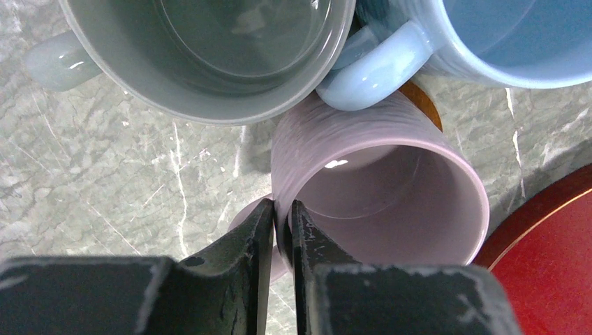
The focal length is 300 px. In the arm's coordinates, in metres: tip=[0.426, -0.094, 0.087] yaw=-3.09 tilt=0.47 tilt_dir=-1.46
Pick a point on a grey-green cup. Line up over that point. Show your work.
Grey-green cup: pixel (220, 61)
Spot straight below the gripper: (290, 151)
Error right in the picture ≈ -0.041 m
Error up in the picture ≈ 0.062 m
Picture right, in the arm's axes = (cos(yaw), sin(yaw)) = (cos(-3.09), sin(-3.09)) = (-0.999, -0.052)
Picture up, in the arm's axes = (-sin(yaw), cos(yaw)) = (0.052, -0.999)
Move = error right × picture right + error up × picture up = -0.041 × (-0.999, -0.052) + 0.062 × (0.052, -0.999) = (0.044, -0.060) m
Goal = tip + move = (0.426, -0.094) + (0.044, -0.060) = (0.470, -0.154) m
Length of the move = √(0.044² + (-0.060)²) = 0.074 m
Lined up already (within 0.02 m)? 0.074 ≥ 0.02, so no
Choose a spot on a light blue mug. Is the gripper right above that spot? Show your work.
Light blue mug: pixel (506, 43)
Spot straight below the gripper: (290, 151)
Error right in the picture ≈ 0.112 m
Error up in the picture ≈ 0.074 m
Picture right, in the arm's axes = (cos(yaw), sin(yaw)) = (cos(-3.09), sin(-3.09)) = (-0.999, -0.052)
Picture up, in the arm's axes = (-sin(yaw), cos(yaw)) = (0.052, -0.999)
Move = error right × picture right + error up × picture up = 0.112 × (-0.999, -0.052) + 0.074 × (0.052, -0.999) = (-0.108, -0.080) m
Goal = tip + move = (0.426, -0.094) + (-0.108, -0.080) = (0.318, -0.174) m
Length of the move = √((-0.108)² + (-0.080)²) = 0.134 m
Lined up (within 0.02 m)? 0.134 ≥ 0.02, so no
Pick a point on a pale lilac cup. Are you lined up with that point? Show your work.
Pale lilac cup: pixel (387, 186)
Spot straight below the gripper: (290, 151)
Error right in the picture ≈ 0.065 m
Error up in the picture ≈ -0.014 m
Picture right, in the arm's axes = (cos(yaw), sin(yaw)) = (cos(-3.09), sin(-3.09)) = (-0.999, -0.052)
Picture up, in the arm's axes = (-sin(yaw), cos(yaw)) = (0.052, -0.999)
Move = error right × picture right + error up × picture up = 0.065 × (-0.999, -0.052) + (-0.014) × (0.052, -0.999) = (-0.066, 0.011) m
Goal = tip + move = (0.426, -0.094) + (-0.066, 0.011) = (0.360, -0.083) m
Length of the move = √((-0.066)² + 0.011²) = 0.067 m
Lined up (within 0.02 m)? 0.067 ≥ 0.02, so no
